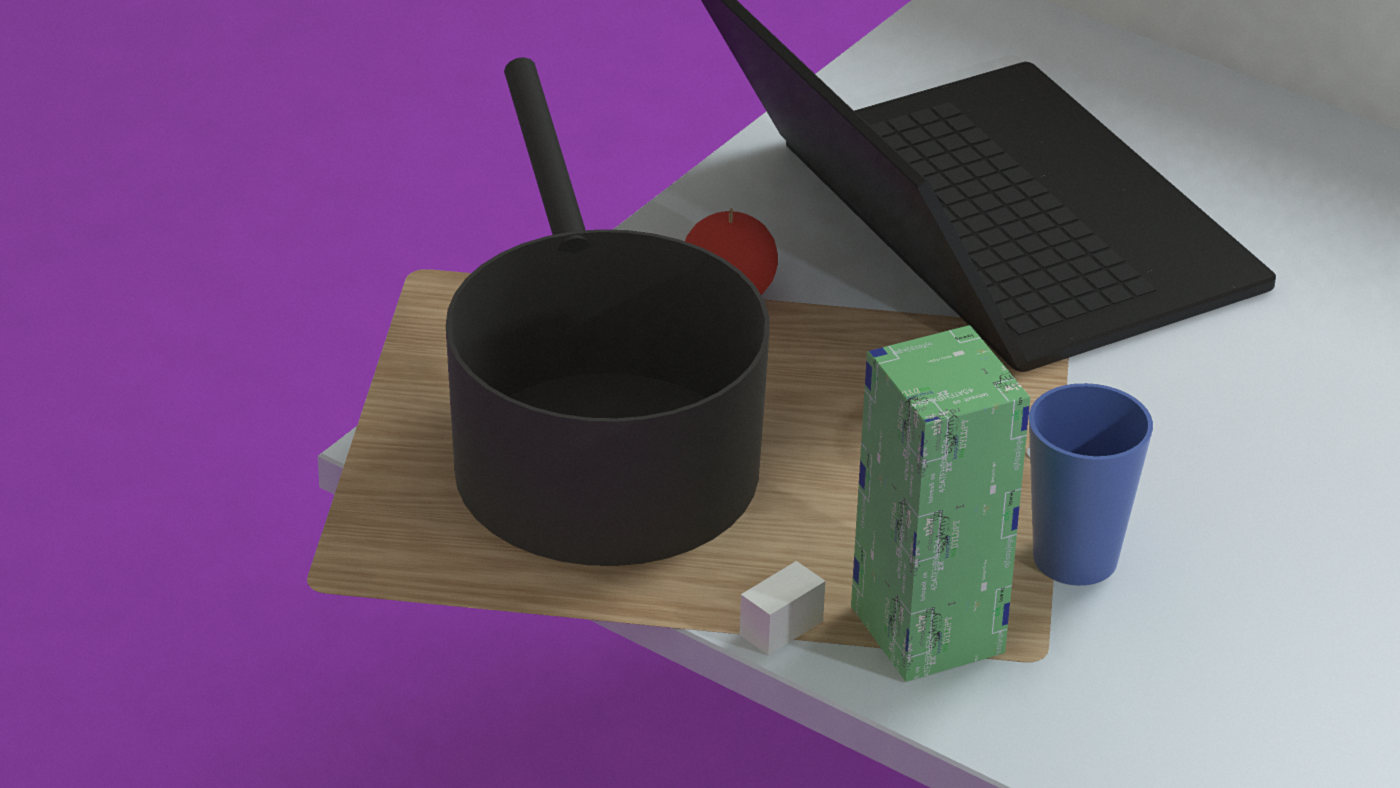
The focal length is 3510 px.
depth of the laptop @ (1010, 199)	2.46 metres
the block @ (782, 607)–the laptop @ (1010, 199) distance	0.49 metres
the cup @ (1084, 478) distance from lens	2.09 metres
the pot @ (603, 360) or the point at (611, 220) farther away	the point at (611, 220)
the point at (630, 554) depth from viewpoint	2.15 metres
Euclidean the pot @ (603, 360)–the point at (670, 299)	0.07 metres
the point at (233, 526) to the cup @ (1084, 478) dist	1.30 metres
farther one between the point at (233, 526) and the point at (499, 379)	the point at (233, 526)
